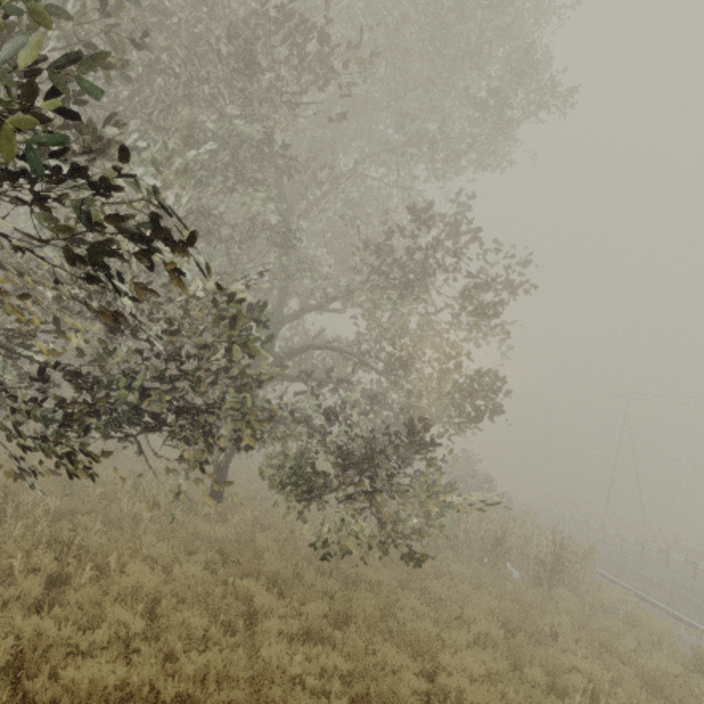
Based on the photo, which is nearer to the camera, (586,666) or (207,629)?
(207,629)

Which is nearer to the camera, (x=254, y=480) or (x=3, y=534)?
(x=3, y=534)

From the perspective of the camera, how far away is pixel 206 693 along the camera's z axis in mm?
5652

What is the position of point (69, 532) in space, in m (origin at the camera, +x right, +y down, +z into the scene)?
(-4.63, 2.95, 8.18)

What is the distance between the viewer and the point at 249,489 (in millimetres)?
17734

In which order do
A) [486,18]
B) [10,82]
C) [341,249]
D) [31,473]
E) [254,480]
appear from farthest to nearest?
[254,480], [341,249], [486,18], [31,473], [10,82]

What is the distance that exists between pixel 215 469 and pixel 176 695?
8.54 metres

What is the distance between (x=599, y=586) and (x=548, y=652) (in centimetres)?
837

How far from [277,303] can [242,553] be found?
6.98 metres

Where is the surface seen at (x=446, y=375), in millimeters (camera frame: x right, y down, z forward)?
(2243, 558, 12214)

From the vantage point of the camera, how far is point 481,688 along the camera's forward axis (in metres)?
6.34

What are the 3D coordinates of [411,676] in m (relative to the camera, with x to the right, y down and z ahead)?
(0.79, 4.35, 6.80)

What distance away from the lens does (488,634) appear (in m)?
9.88

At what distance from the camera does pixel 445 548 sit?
15704mm

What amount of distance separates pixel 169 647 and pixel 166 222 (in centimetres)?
737

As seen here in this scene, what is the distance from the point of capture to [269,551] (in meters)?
10.9

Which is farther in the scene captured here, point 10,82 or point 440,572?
point 440,572

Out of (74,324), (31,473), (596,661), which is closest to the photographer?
(74,324)

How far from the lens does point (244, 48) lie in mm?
8080

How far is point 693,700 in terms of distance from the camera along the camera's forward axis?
855 centimetres

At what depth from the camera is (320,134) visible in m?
13.8

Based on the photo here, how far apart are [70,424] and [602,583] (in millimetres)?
18715
